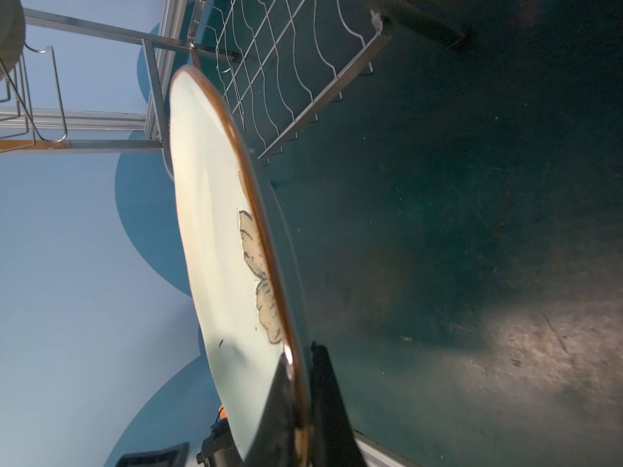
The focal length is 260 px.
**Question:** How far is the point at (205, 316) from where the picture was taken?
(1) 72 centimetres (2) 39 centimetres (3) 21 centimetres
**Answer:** (3)

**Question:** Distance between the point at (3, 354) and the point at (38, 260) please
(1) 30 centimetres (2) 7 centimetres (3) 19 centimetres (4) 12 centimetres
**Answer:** (3)

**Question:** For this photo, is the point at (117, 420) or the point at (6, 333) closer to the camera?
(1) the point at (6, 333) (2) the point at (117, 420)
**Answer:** (1)

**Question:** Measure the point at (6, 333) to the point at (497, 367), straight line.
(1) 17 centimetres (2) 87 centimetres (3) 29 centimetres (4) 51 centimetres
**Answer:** (2)

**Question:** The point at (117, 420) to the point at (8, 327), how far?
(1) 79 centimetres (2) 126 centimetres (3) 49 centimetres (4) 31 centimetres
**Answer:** (4)

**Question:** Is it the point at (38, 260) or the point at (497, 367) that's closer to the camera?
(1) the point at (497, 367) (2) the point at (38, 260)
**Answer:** (1)

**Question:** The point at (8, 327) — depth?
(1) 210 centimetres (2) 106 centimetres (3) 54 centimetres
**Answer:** (3)

